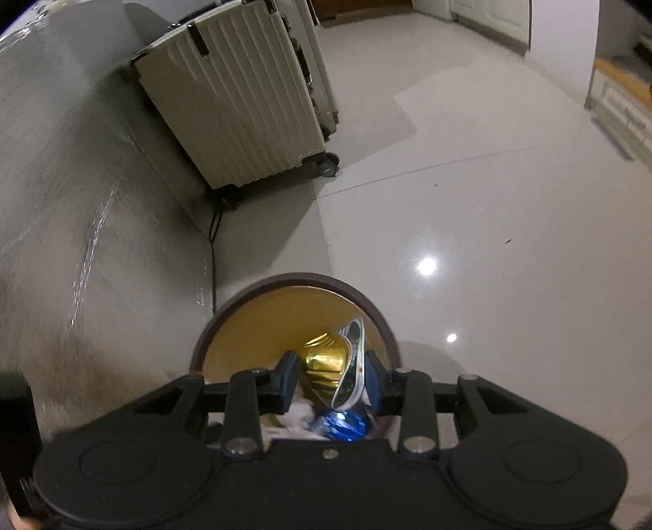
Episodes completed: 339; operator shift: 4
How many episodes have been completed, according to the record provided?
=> 339 episodes
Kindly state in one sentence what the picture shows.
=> The picture shows a black gripper positioned over a round bin holding shiny discarded items, with a suitcase standing on a glossy floor nearby.
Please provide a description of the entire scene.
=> A black gripper extends over a round bin with a dark rim that contains shiny gold, silver and blue items along with some white material. A light-coloured ribbed suitcase on wheels stands on a glossy pale floor beyond it. A greyish surface with a plastic-like sheen occupies the left side, and parts of white cabinetry are visible at the top and right.
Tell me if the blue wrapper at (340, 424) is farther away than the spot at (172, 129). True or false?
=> false
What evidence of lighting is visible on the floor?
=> Bright reflected spots of light.
